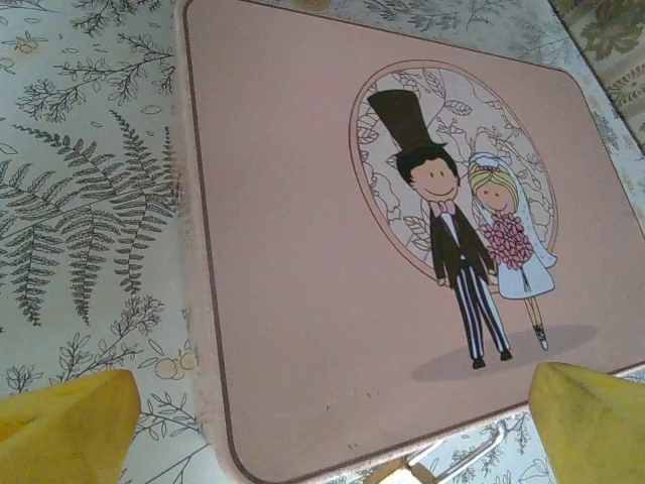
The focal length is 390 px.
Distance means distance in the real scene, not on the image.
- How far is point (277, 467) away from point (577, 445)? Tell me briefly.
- Around 73 millimeters.
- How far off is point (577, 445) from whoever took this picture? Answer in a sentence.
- It's roughly 77 millimeters from the lens.
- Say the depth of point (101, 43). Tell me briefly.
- 219 millimeters from the camera.
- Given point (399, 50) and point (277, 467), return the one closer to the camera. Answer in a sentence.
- Point (277, 467) is closer.
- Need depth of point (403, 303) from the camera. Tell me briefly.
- Somewhere near 141 millimeters.
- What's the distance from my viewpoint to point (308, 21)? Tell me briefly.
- Roughly 168 millimeters from the viewpoint.
